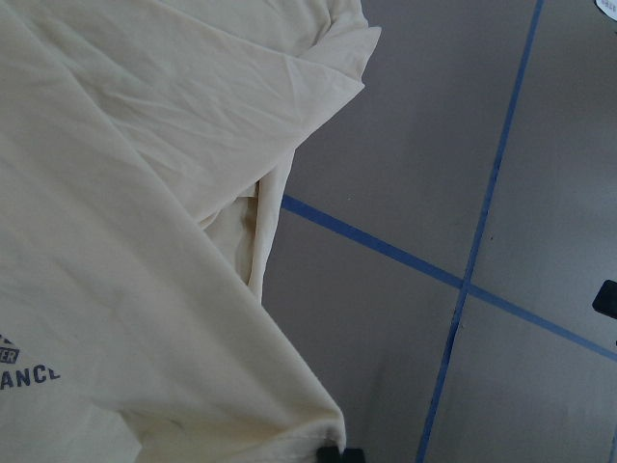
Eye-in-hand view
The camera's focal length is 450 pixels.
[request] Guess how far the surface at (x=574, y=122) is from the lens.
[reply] Roughly 53.8cm.
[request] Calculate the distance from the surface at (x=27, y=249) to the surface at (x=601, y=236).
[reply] It's about 63.5cm.
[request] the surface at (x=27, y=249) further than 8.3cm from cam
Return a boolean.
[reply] true
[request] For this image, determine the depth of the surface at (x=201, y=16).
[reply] It's about 28.5cm away.
